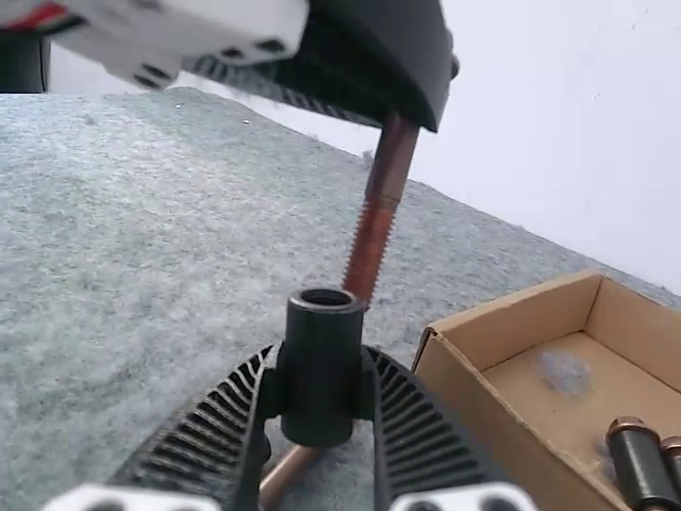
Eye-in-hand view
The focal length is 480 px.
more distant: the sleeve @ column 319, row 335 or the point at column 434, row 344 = the point at column 434, row 344
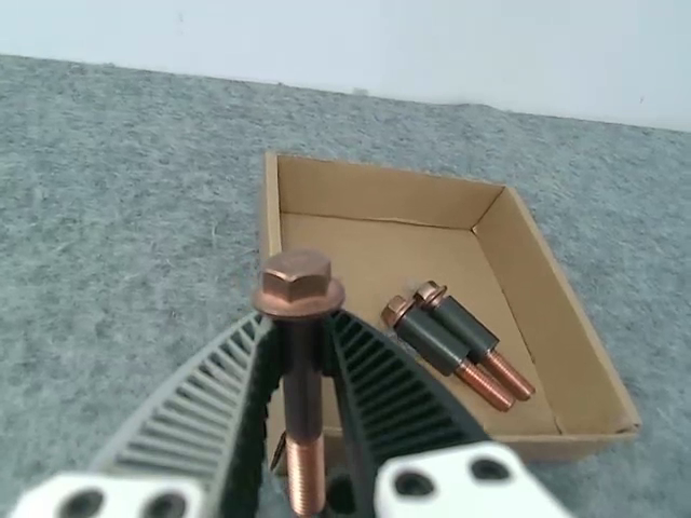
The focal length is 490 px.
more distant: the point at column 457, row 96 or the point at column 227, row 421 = the point at column 457, row 96
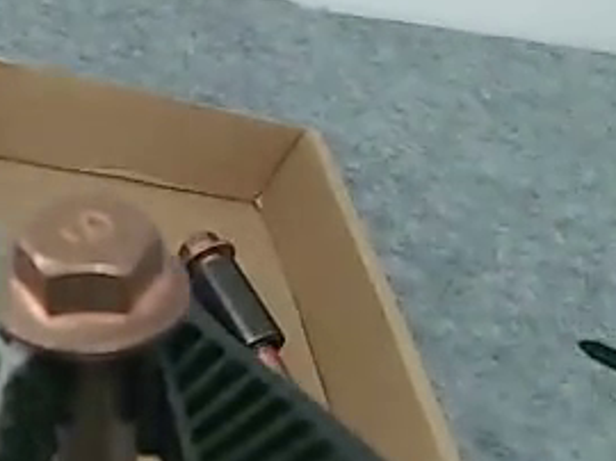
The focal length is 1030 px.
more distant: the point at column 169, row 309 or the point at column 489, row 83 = the point at column 489, row 83
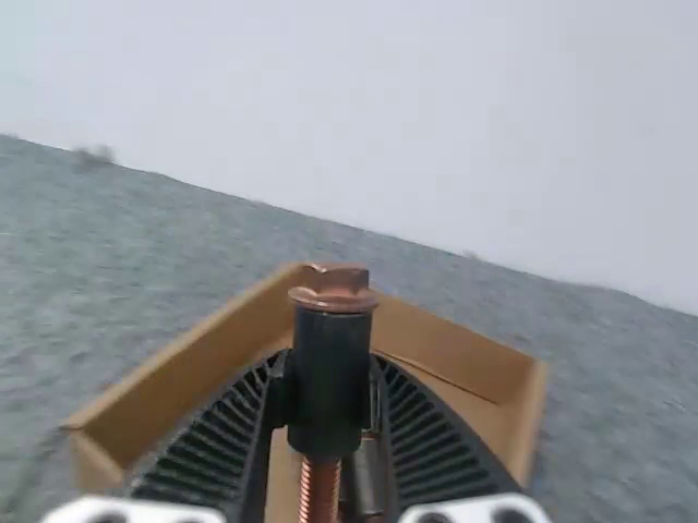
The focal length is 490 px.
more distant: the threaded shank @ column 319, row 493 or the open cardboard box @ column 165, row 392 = the open cardboard box
